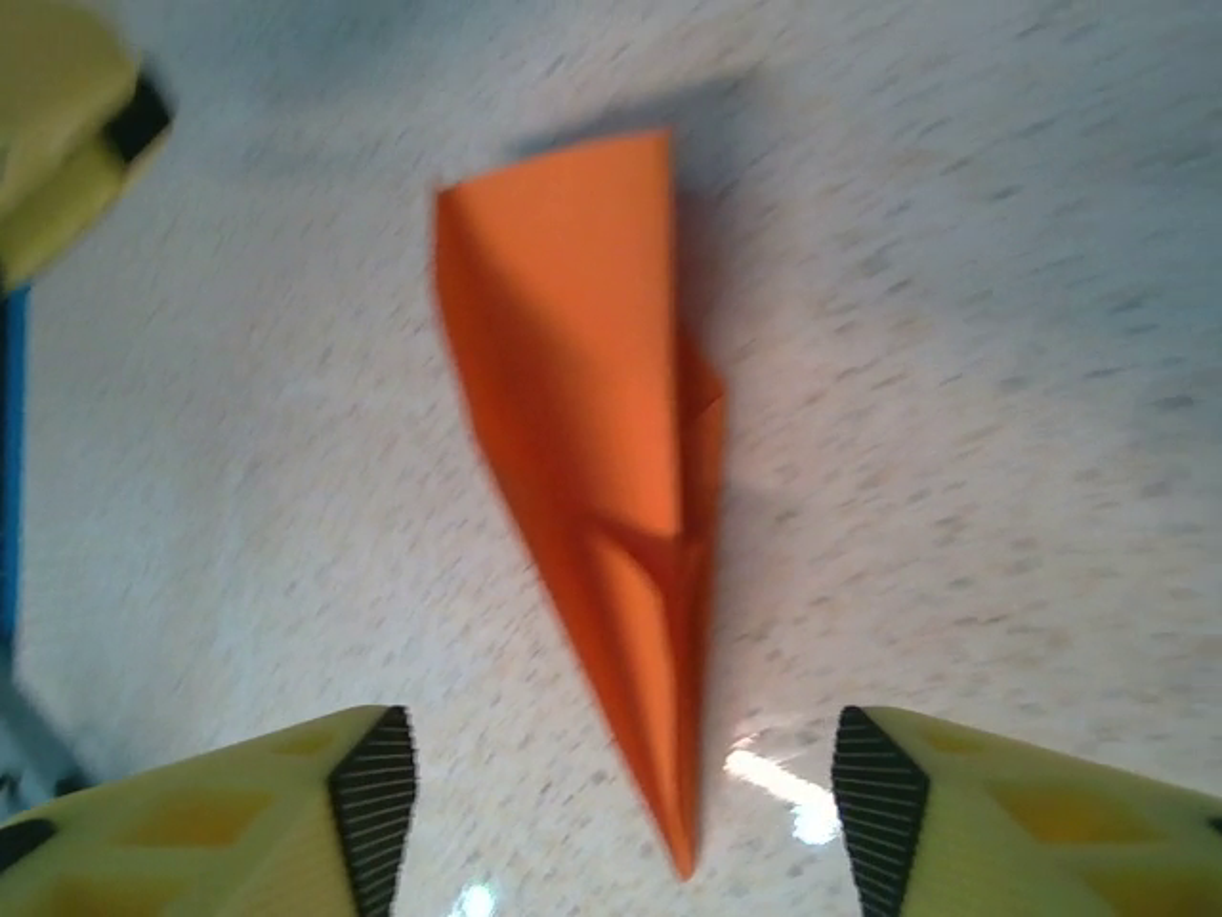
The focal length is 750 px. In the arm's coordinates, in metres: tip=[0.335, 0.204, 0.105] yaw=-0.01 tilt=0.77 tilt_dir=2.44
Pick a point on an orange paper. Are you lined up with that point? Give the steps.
Orange paper: at (596, 402)
Going straight down, the gripper lands at: (879, 614)
Gap right in the picture: about -0.062 m
Gap up in the picture: about 0.050 m
Picture right, in the arm's axes = (cos(yaw), sin(yaw)) = (cos(-0.01), sin(-0.01)) = (1.000, -0.010)
Picture up, in the arm's axes = (-sin(yaw), cos(yaw)) = (0.010, 1.000)
Move = gap right * picture right + gap up * picture up = -0.062 * (1.000, -0.010) + 0.050 * (0.010, 1.000) = (-0.061, 0.051) m
Target = tip + move = (0.335, 0.204) + (-0.061, 0.051) = (0.274, 0.255) m
Distance to move = sqrt((-0.061)^2 + 0.051^2) = 0.080 m
Lined up (within 0.02 m)? 0.080 >= 0.02, so no
